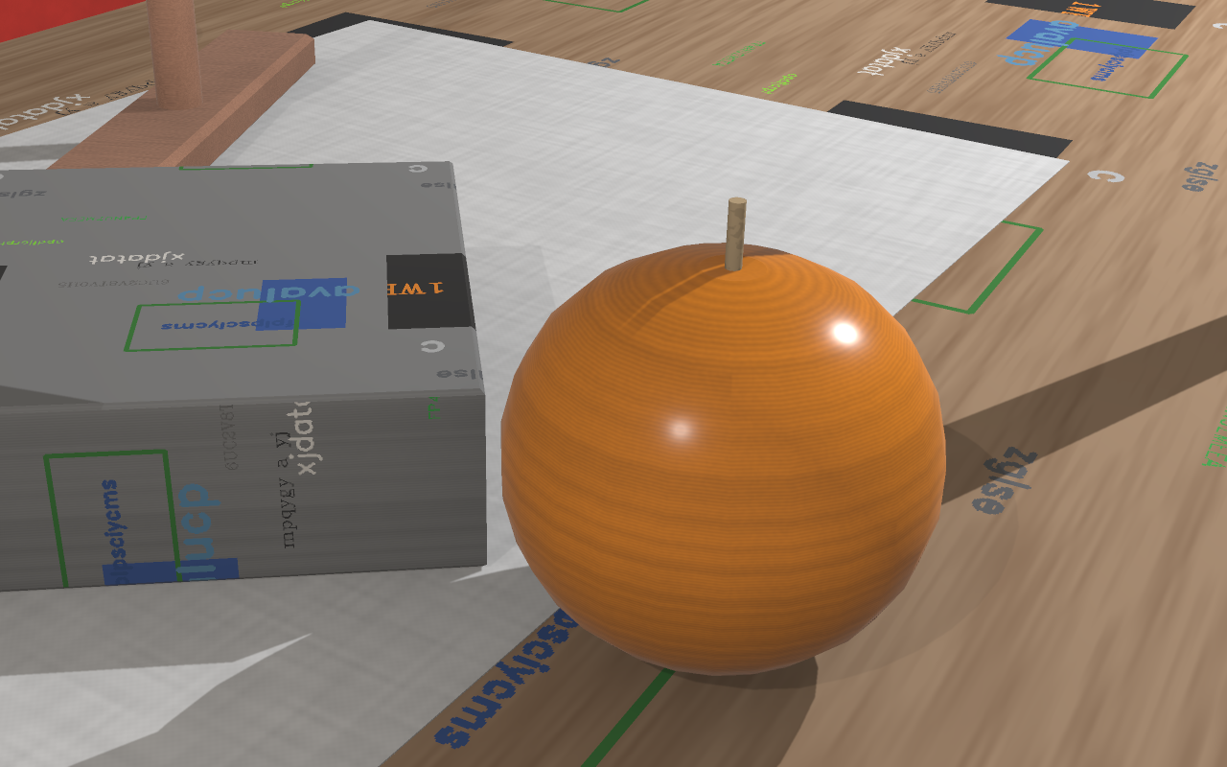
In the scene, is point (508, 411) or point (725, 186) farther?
point (725, 186)

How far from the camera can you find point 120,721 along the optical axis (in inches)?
9.07

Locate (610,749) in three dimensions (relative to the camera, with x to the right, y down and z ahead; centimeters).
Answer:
(0.0, 5.2, 22.8)

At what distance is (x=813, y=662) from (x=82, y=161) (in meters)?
0.248

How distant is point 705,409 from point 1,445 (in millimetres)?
112

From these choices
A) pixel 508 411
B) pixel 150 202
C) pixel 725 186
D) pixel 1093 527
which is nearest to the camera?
pixel 508 411

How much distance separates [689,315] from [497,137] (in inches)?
10.25

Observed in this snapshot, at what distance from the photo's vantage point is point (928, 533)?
229 millimetres

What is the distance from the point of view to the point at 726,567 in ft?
0.693

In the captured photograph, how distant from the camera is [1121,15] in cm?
61.6

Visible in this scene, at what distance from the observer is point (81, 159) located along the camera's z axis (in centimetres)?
40.5

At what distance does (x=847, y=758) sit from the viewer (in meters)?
0.228

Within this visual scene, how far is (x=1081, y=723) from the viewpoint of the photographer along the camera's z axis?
236mm

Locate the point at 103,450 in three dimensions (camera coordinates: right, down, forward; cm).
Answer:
(-7.9, 1.0, 24.8)

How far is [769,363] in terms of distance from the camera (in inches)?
8.36

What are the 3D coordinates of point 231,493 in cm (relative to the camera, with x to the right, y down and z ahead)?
(-6.1, 1.7, 25.5)

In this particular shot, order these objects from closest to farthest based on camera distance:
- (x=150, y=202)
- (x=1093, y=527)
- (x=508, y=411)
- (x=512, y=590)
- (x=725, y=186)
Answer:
1. (x=508, y=411)
2. (x=512, y=590)
3. (x=1093, y=527)
4. (x=150, y=202)
5. (x=725, y=186)

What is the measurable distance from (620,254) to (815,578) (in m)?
0.187

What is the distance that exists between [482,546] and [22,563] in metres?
0.073

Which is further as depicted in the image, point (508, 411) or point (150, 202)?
point (150, 202)

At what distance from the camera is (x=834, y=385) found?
0.701 ft

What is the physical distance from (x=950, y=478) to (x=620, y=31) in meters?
0.319
